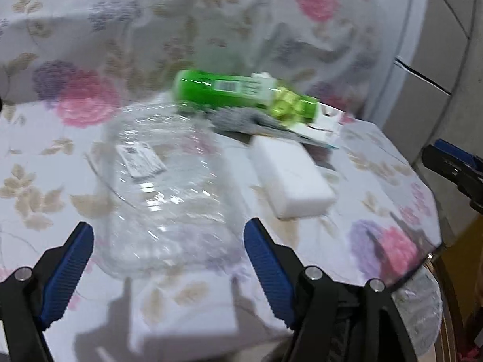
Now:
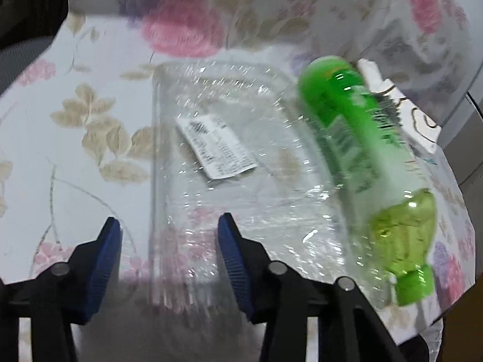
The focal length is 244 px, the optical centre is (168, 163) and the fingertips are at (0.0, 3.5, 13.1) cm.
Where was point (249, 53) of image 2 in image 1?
[145, 104]
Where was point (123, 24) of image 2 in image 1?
[42, 107]
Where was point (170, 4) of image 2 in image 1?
[72, 83]
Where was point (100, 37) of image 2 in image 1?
[27, 121]
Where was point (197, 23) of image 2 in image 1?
[97, 92]
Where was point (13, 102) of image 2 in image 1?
out of view
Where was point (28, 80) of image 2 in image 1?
out of view
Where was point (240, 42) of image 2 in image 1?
[134, 97]
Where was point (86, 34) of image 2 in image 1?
[17, 120]
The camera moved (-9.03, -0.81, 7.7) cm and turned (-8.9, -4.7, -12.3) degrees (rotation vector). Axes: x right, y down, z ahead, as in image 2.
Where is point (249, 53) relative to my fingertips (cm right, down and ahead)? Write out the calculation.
Match in image 1: (145, 104)
Lens distortion: too large to triangulate
Estimated depth ~ 29.3 cm
Right of the camera ~ 10.9 cm
Down from the camera ~ -14.9 cm
From the fingertips = (right, down, depth) - fingertips = (10.9, -14.9, 29.3) - (0.0, 3.5, 13.1) = (10.9, -18.4, 16.2) cm
Is that point where the fingertips would close? no
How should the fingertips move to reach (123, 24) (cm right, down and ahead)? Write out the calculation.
Match in image 1: (42, 107)
Lens distortion: too large to triangulate
Estimated depth ~ 27.5 cm
Right of the camera ~ -5.8 cm
Down from the camera ~ -18.0 cm
From the fingertips = (right, down, depth) - fingertips = (-5.8, -18.0, 27.5) - (0.0, 3.5, 13.1) = (-5.8, -21.5, 14.4) cm
Is that point where the fingertips would close? no
